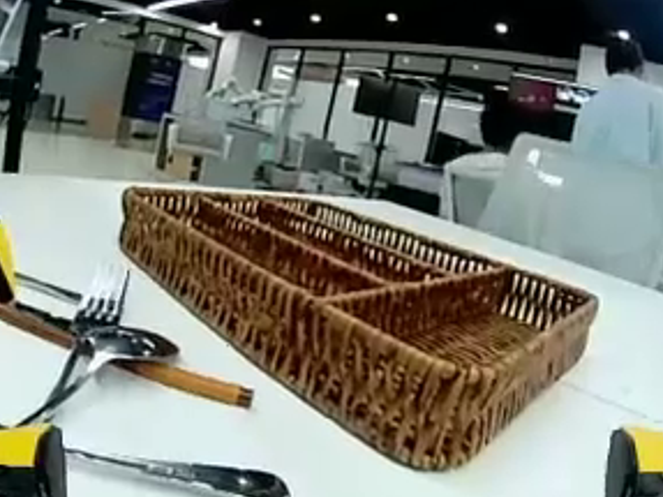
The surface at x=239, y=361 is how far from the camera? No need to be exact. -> 275 mm
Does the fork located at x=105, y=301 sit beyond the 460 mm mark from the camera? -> No
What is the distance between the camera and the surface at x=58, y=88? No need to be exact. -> 4739 mm
